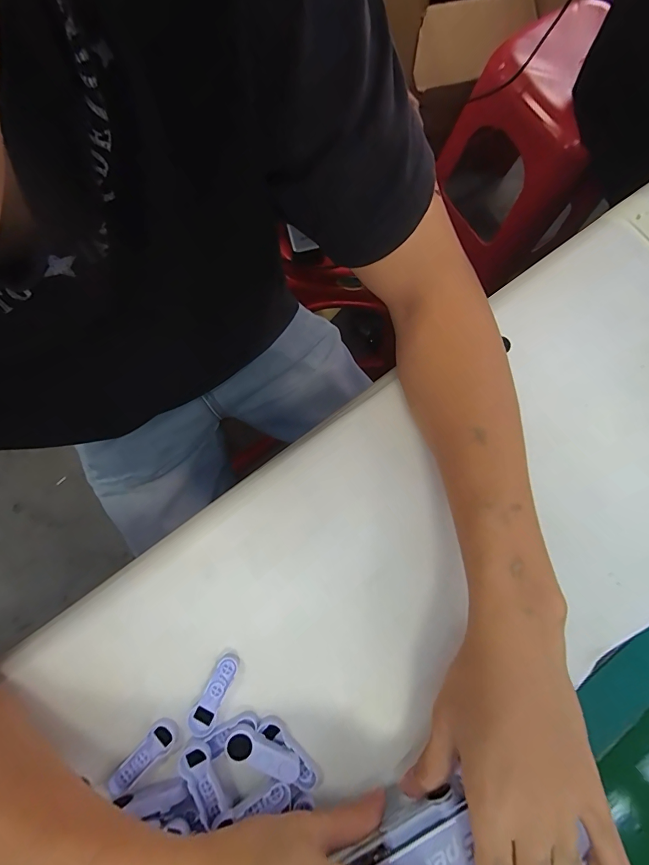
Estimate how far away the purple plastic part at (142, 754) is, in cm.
26.2
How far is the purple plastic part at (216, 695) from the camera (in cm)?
27.0
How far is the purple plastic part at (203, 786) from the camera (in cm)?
25.4
